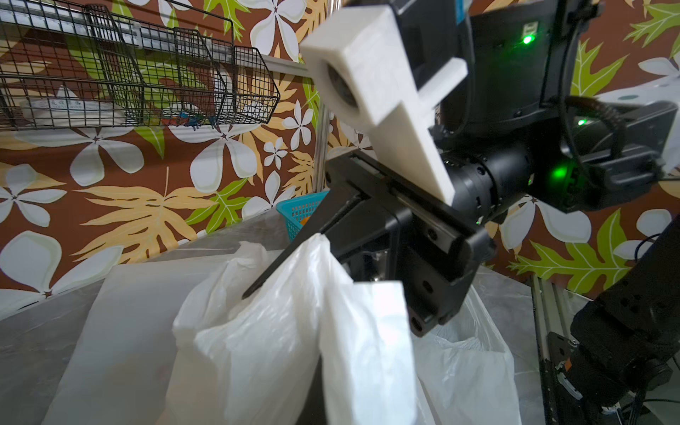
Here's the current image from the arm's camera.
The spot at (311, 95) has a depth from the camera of 30.9 inches.
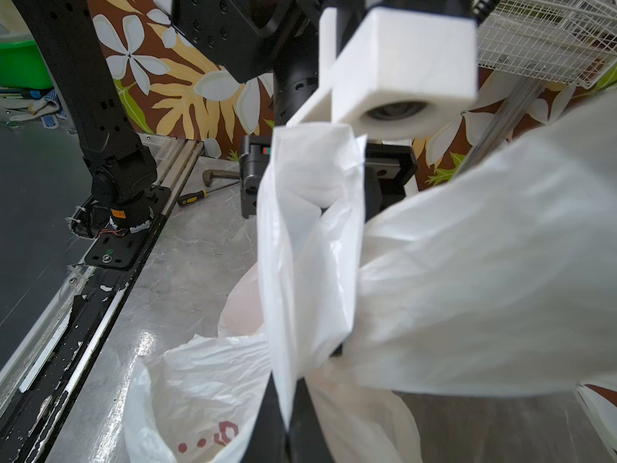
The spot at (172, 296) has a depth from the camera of 15.3 inches.
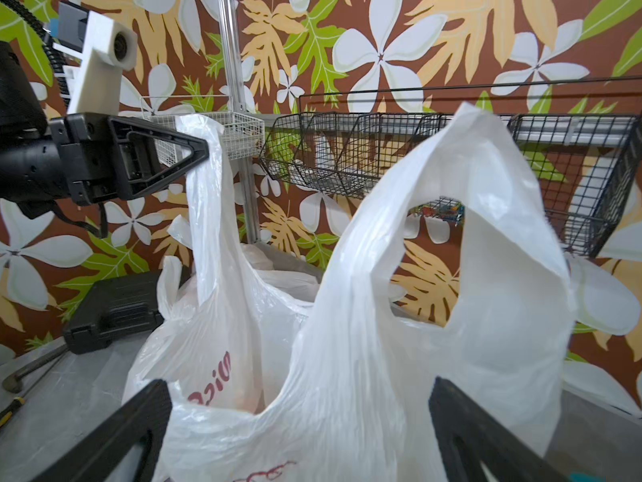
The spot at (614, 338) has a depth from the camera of 18.1 inches.
